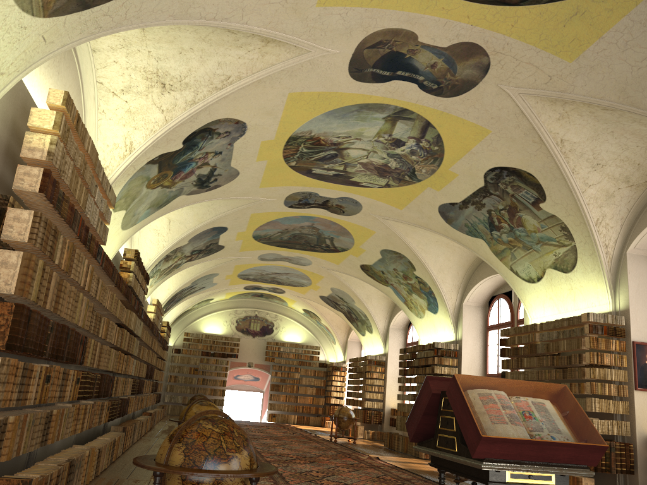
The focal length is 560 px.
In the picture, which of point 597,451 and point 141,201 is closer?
point 597,451

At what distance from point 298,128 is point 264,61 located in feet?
9.42

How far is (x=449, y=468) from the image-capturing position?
5.83 metres

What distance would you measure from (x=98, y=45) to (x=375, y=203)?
31.5 ft

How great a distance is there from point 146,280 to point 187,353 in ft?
58.6

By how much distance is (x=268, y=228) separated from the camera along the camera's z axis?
20.2 m

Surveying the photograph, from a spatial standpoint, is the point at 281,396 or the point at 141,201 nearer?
the point at 141,201

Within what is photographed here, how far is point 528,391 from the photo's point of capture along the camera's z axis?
5528mm

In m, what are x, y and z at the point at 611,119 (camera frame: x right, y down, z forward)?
(5.19, -2.42, 10.07)

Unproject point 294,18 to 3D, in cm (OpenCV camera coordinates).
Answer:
(-44, -353, 842)

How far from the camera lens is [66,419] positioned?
8643 mm

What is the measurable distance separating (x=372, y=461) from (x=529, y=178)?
29.5 feet

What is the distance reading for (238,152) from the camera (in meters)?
12.9

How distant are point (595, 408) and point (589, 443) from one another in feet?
22.9

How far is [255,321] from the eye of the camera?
35732 millimetres

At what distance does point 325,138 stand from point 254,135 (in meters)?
1.71

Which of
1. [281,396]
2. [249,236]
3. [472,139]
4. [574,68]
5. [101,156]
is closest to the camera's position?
[574,68]

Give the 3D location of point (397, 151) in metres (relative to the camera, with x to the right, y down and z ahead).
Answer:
(1.75, -2.43, 13.31)

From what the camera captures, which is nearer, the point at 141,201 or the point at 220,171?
the point at 141,201

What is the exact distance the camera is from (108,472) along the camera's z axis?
33.7 feet

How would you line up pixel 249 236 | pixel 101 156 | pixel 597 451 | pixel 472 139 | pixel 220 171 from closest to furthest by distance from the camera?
pixel 597 451 < pixel 101 156 < pixel 472 139 < pixel 220 171 < pixel 249 236

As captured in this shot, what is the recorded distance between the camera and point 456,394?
17.8ft

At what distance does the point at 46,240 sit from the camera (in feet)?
20.9
